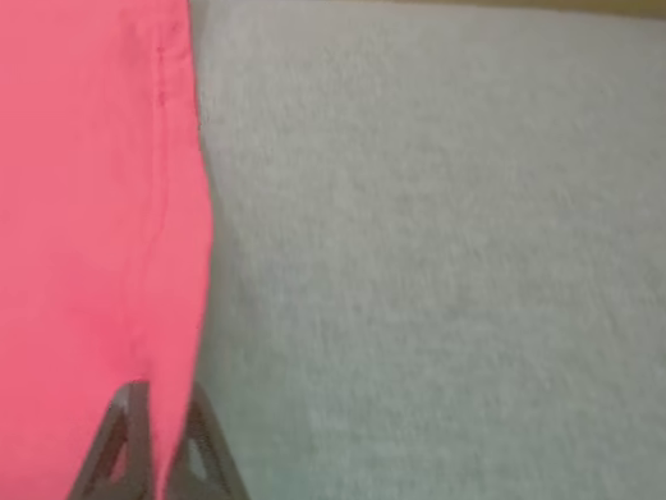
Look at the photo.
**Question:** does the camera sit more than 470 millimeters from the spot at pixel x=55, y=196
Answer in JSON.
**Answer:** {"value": false}

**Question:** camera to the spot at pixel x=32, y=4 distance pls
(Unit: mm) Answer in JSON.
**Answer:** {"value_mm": 279}

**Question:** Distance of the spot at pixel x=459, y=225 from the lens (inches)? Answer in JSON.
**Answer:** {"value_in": 9.4}

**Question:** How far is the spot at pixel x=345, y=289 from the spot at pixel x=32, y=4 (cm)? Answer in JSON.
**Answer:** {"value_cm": 19.9}

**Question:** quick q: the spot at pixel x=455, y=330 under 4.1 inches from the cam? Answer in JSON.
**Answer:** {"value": false}

